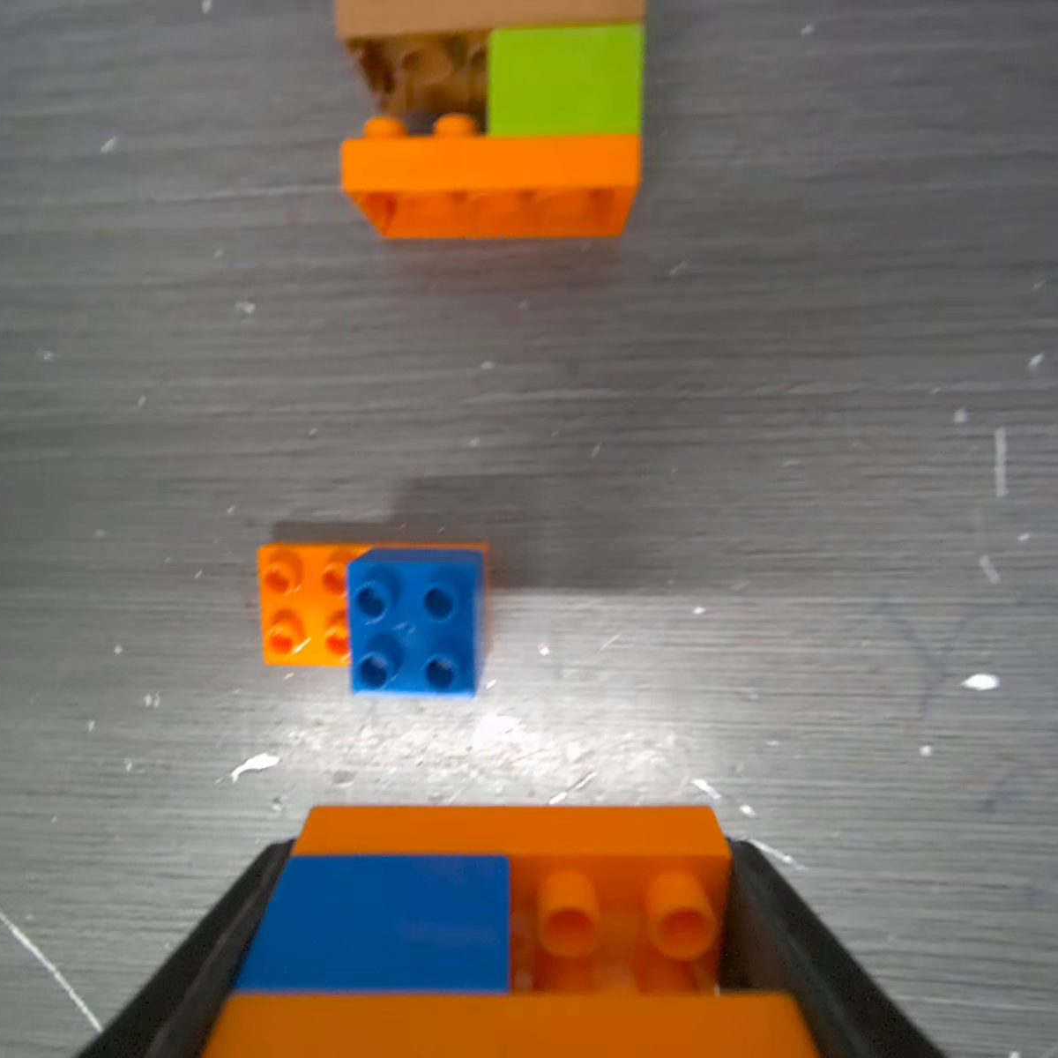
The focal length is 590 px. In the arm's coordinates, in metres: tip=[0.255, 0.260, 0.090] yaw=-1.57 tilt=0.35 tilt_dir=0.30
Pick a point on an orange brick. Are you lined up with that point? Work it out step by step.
Orange brick: pixel (748, 1023)
Spot straight below the gripper: (528, 869)
Gap right in the image ≈ 0.026 m
Gap up in the image ≈ 0.008 m (as if seen from straight overhead; perspective puts the point's pixel below the landing spot)
Image right, in the arm's axes = (cos(yaw), sin(yaw)) = (cos(-1.57), sin(-1.57)) = (0.001, -1.000)
Image up, in the arm's axes = (-sin(yaw), cos(yaw)) = (1.000, 0.001)
Move = gap right * image right + gap up * image up = 0.026 * (0.001, -1.000) + 0.008 * (1.000, 0.001) = (0.008, -0.026) m
Goal = tip + move = (0.255, 0.260) + (0.008, -0.026) = (0.263, 0.234) m
Length of the move = sqrt(0.008^2 + (-0.026)^2) = 0.027 m
Lined up (within 0.02 m)? 0.027 >= 0.02, so no
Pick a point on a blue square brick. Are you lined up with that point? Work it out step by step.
Blue square brick: pixel (413, 607)
Spot straight below the gripper: (528, 869)
Gap right in the image ≈ -0.033 m
Gap up in the image ≈ 0.027 m
Image right, in the arm's axes = (cos(yaw), sin(yaw)) = (cos(-1.57), sin(-1.57)) = (0.001, -1.000)
Image up, in the arm's axes = (-sin(yaw), cos(yaw)) = (1.000, 0.001)
Move = gap right * image right + gap up * image up = -0.033 * (0.001, -1.000) + 0.027 * (1.000, 0.001) = (0.027, 0.033) m
Goal = tip + move = (0.255, 0.260) + (0.027, 0.033) = (0.282, 0.293) m
Length of the move = sqrt(0.027^2 + 0.033^2) = 0.043 m
Lined up (within 0.02 m)? 0.043 >= 0.02, so no
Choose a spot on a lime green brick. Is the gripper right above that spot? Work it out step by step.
Lime green brick: pixel (565, 78)
Spot straight below the gripper: (528, 869)
Gap right in the image ≈ 0.002 m
Gap up in the image ≈ 0.132 m
Image right, in the arm's axes = (cos(yaw), sin(yaw)) = (cos(-1.57), sin(-1.57)) = (0.001, -1.000)
Image up, in the arm's axes = (-sin(yaw), cos(yaw)) = (1.000, 0.001)
Move = gap right * image right + gap up * image up = 0.002 * (0.001, -1.000) + 0.132 * (1.000, 0.001) = (0.132, -0.002) m
Goal = tip + move = (0.255, 0.260) + (0.132, -0.002) = (0.387, 0.258) m
Length of the move = sqrt(0.132^2 + (-0.002)^2) = 0.132 m
Lined up (within 0.02 m)? 0.132 >= 0.02, so no
